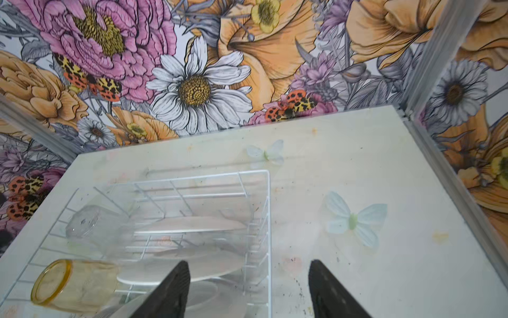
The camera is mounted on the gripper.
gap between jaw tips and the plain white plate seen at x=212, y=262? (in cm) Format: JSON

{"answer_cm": 15.7}

